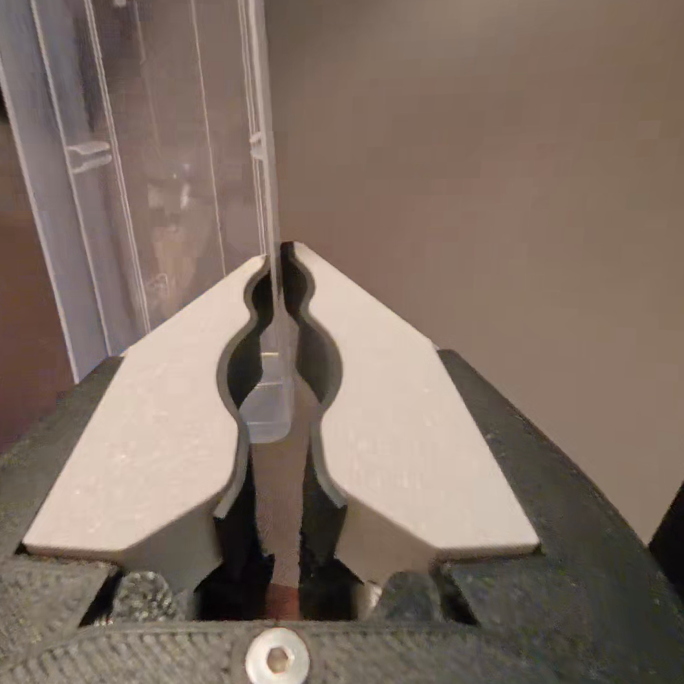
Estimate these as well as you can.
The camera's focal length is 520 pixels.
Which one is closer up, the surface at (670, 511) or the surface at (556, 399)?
The surface at (556, 399).
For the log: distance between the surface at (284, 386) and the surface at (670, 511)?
29.7 cm.
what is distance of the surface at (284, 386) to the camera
16.8 cm.
